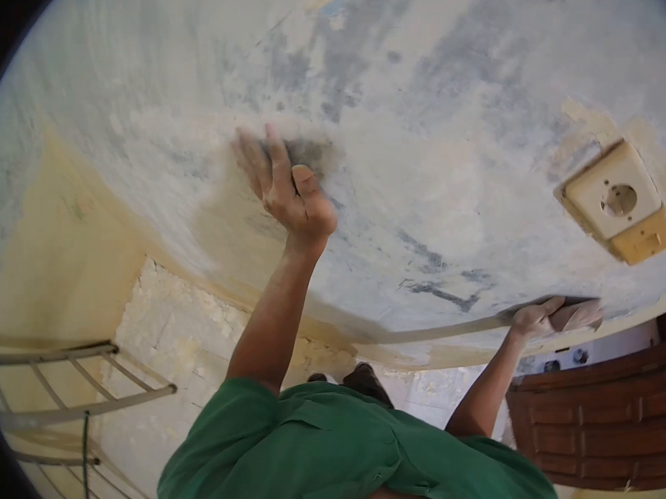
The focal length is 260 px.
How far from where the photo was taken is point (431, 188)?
222 millimetres

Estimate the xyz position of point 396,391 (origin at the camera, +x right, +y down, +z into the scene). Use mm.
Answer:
(359, 842, 1341)

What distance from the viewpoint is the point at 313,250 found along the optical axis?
1.014ft

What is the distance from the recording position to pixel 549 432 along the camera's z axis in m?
0.967

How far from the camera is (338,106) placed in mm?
187

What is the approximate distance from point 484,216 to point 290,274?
0.227 meters

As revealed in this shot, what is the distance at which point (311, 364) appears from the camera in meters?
1.373

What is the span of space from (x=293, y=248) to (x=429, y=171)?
0.176 m

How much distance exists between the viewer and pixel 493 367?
34.5 centimetres

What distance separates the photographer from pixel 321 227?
28.4 centimetres

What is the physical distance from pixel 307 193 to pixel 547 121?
0.709 ft

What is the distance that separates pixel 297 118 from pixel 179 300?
1.595m

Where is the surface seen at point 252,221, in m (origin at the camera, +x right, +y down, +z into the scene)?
(-0.134, -0.047, 0.416)

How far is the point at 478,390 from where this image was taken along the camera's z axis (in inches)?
13.66

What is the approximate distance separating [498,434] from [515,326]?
1.890 m

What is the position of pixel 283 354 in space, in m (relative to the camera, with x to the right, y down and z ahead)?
(-0.071, 0.144, 0.336)

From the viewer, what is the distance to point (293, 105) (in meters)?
0.199

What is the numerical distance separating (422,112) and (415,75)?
0.031 metres
